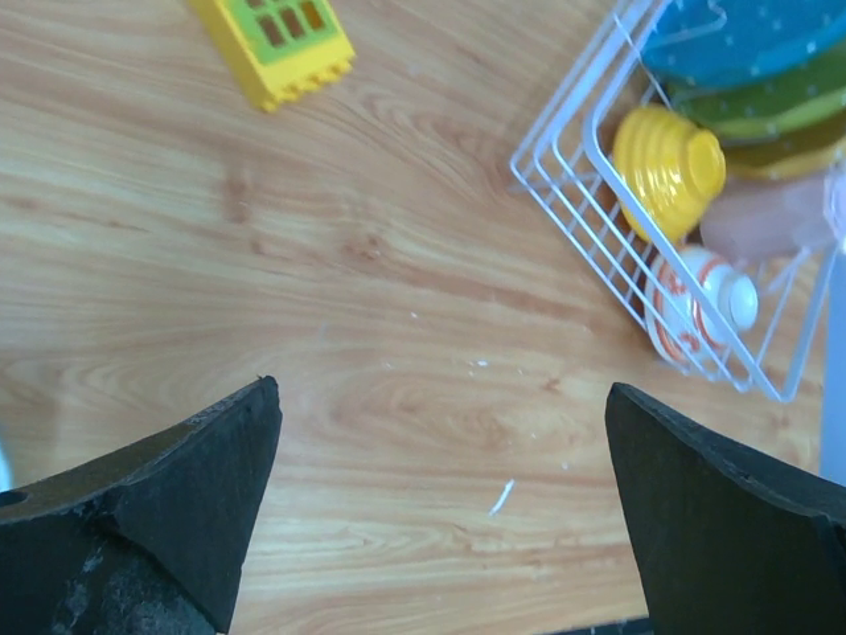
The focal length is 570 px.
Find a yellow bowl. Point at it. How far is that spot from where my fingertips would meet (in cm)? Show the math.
Where the fingertips would meet: at (442, 390), depth ≈ 14.9 cm
Yellow bowl: at (669, 159), depth ≈ 46.8 cm
Ahead = object depth - fingertip depth = 46.8 - 14.9 = 31.9 cm
Right of the fingertips ≈ 18.4 cm
Down from the fingertips ≈ -15.2 cm
Total distance = √(ahead² + right² + down²) = √(31.9² + 18.4² + (-15.2)²) = 39.8 cm
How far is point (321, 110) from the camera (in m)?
0.367
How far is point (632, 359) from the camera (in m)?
0.537
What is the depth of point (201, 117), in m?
0.326
